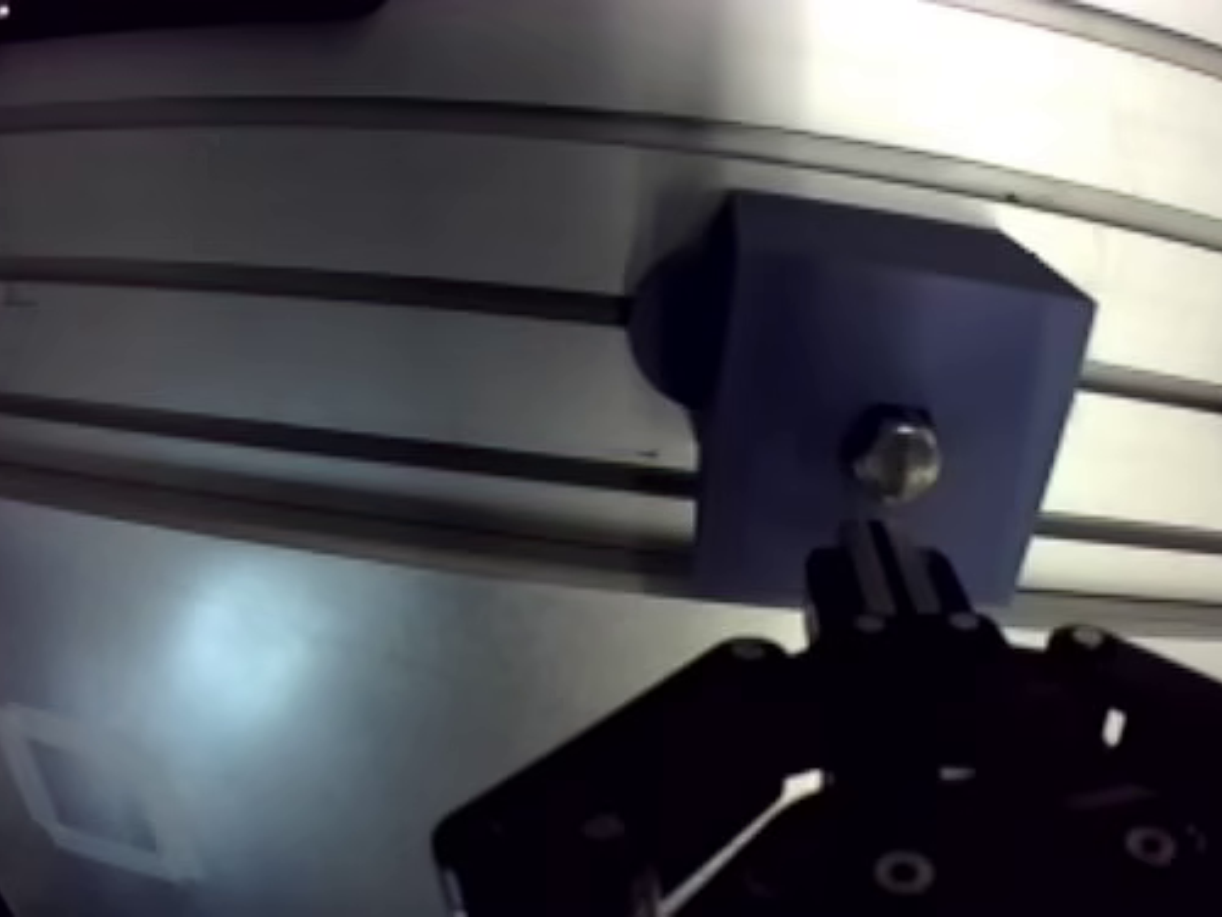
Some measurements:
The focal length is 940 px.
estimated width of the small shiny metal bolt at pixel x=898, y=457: 2 cm
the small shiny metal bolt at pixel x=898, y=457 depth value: 19 cm
